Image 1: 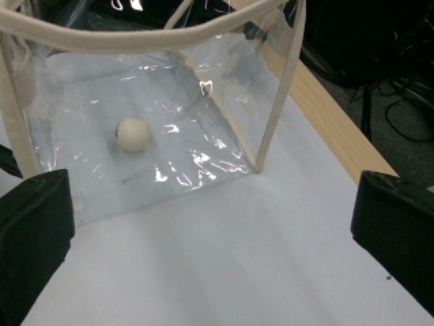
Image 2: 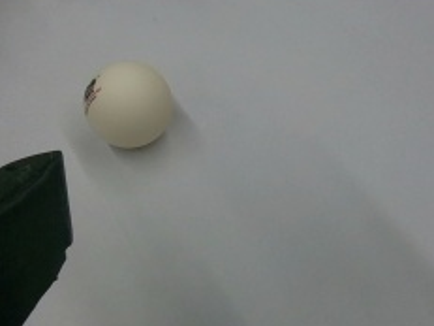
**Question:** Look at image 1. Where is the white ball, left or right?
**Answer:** Left

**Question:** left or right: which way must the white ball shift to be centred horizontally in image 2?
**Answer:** Right

